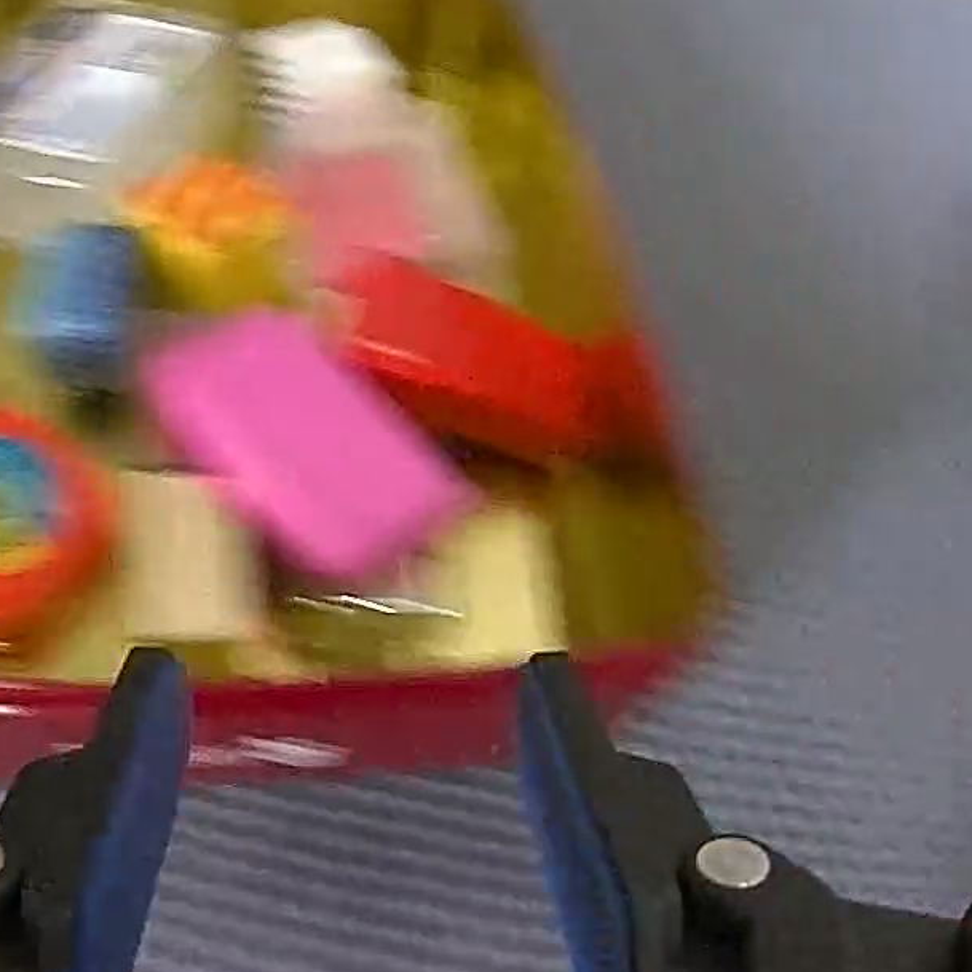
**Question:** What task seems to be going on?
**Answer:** Picking objects from a container

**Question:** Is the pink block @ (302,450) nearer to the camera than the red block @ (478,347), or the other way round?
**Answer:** the pink block

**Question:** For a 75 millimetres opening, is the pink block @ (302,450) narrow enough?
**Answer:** yes

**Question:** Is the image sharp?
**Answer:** No, motion-blurred

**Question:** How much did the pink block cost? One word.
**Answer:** Unknown

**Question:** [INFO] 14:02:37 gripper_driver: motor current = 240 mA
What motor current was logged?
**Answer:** The logged motor current was 240 mA.

